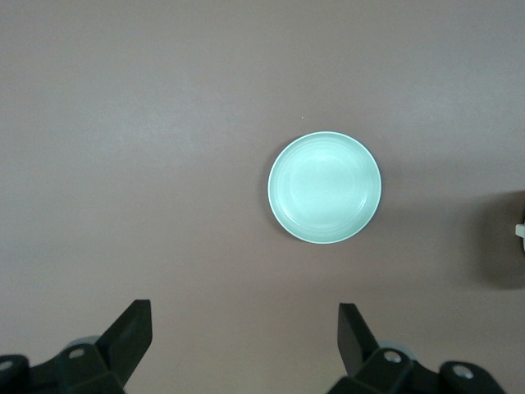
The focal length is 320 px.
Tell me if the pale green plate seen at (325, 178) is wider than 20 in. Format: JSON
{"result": false}

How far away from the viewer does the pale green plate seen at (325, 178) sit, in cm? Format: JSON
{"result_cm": 53.3}

